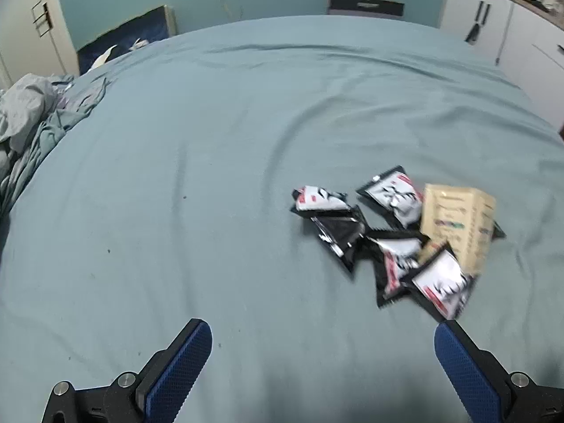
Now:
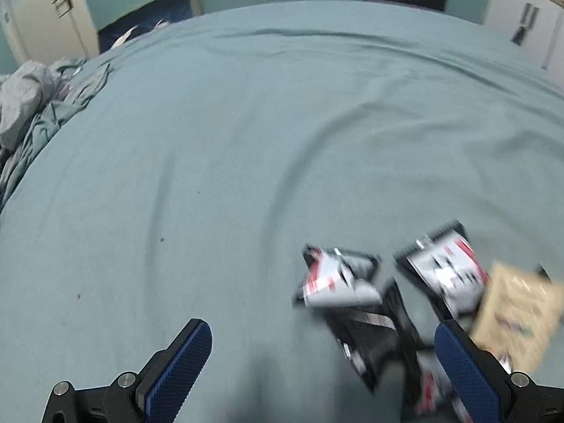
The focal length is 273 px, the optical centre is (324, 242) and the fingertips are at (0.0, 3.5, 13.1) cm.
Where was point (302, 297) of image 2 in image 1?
[295, 208]
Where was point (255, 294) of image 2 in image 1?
[260, 223]
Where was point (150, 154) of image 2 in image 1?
[163, 145]
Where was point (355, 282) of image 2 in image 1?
[329, 197]
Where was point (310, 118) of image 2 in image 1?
[289, 110]
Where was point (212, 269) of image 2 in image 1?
[227, 212]
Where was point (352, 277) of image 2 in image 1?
[327, 194]
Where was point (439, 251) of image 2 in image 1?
[387, 183]
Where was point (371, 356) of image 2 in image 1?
[345, 243]
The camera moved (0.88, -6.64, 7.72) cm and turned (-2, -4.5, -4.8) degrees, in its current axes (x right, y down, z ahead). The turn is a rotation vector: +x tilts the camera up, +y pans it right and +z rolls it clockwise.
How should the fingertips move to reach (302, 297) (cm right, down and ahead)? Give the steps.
In image 1: (295, 208)
Lens distortion: small
Corrected for the turn = (295, 208) rotated by (2, 4.5, 4.8) degrees = (320, 197)
Disparity in y = 197 − 297 = -100 px
Pixels from centre = 197 − 242 = -45 px
Depth = (focal length × move down − pixels from centre × move ahead) / disparity = (273 × (-6.64) − (-45) × 7.72) / (-100) = (-1812.72 − (-347.4)) / (-100) = -1465.32 / (-100) = 14.7 cm
Right of the camera = (x − centre x) × depth / focal length = (302 − 324) × 14.7 / 273 = -1.2 cm
Down from the camera = (y − centre y) × depth / focal length = (297 − 242) × 14.7 / 273 = 3.0 cm
From the fingertips = (right, down, depth) − fingertips = (-1.2, 3.0, 14.7) − (0.0, 3.5, 13.1) = (-1.2, -0.5, 1.6) cm
Would the fingertips close on that exact spot? no
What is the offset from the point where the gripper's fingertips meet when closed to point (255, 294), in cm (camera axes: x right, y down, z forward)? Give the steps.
In image 1: (260, 223)
Lens distortion: small
Corrected for the turn = (260, 223) rotated by (2, 4.5, 4.8) degrees = (284, 209)
Disparity in y = 209 − 294 = -85 px
Pixels from centre = 209 − 242 = -33 px
Depth = (focal length × move down − pixels from centre × move ahead) / disparity = (273 × (-6.64) − (-33) × 7.72) / (-85) = (-1812.72 − (-254.76)) / (-85) = -1557.96 / (-85) = 18.3 cm
Right of the camera ≈ -4.8 cm
Down from the camera ≈ 3.6 cm
From the fingertips = (right, down, depth) − fingertips = (-4.8, 3.6, 18.3) − (0.0, 3.5, 13.1) = (-4.8, 0.1, 5.2) cm
Would the fingertips close on that exact spot? no
